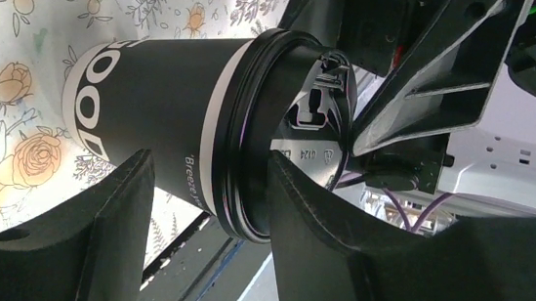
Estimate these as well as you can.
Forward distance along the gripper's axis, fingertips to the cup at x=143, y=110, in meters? 0.024 meters
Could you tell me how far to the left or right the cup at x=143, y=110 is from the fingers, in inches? 1.1 inches to the left
